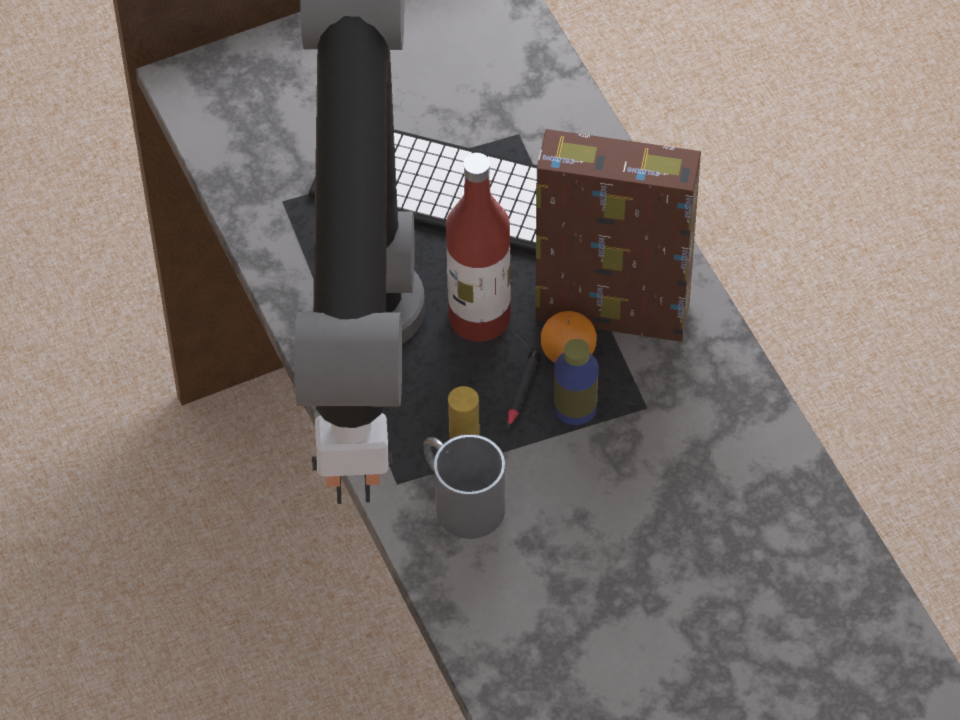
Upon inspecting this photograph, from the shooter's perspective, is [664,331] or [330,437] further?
[664,331]

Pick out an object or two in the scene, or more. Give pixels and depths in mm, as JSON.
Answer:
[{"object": "cylinder", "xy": [463, 412], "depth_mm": 3627}]

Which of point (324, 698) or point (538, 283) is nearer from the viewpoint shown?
point (538, 283)

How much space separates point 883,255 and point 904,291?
0.07 m

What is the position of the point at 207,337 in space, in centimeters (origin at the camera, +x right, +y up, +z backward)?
(-40.3, 3.3, -456.8)

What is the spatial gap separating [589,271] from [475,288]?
0.14 metres

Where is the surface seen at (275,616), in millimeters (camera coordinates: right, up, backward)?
(-295, -370, -4462)

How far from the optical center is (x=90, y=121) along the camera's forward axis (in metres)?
5.00

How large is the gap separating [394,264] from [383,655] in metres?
0.93

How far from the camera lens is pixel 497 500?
3.58 metres

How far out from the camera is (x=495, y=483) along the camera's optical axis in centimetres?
354.9

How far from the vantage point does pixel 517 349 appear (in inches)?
148.61

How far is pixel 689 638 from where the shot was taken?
3.54 meters

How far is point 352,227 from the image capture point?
128.39 inches

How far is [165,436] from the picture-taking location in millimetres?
4643

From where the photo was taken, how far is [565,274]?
3.71 m

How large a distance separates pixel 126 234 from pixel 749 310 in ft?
3.23

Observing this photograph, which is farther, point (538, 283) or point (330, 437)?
point (538, 283)
